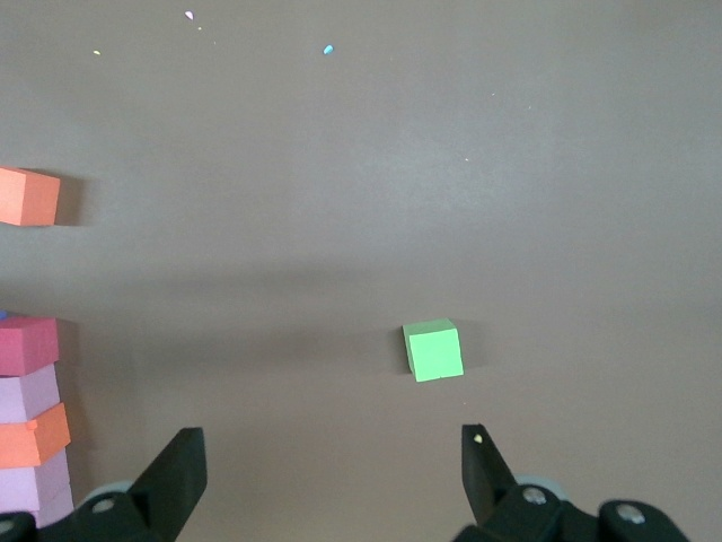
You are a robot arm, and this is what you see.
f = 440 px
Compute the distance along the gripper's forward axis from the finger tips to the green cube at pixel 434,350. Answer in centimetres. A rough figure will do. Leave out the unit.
36

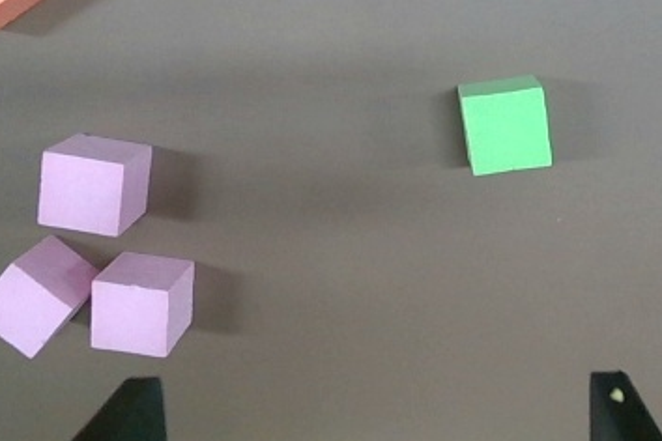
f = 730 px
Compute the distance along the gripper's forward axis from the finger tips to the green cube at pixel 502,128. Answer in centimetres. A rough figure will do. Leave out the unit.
37

